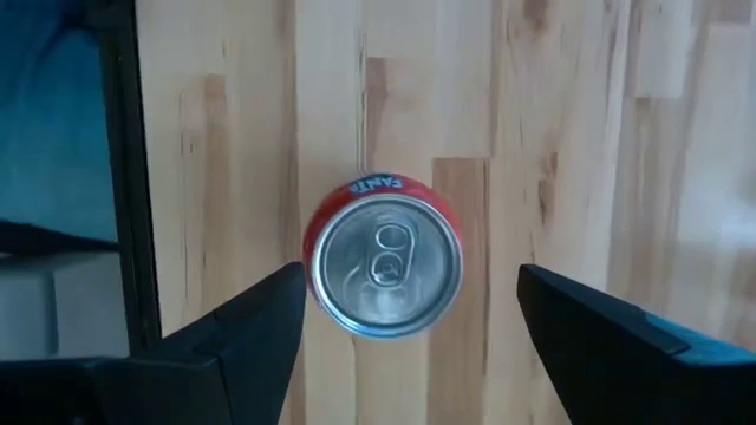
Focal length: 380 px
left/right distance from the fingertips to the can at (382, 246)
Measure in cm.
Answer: Left by 1.2 cm.
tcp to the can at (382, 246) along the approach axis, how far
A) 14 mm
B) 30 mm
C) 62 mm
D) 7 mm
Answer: B) 30 mm
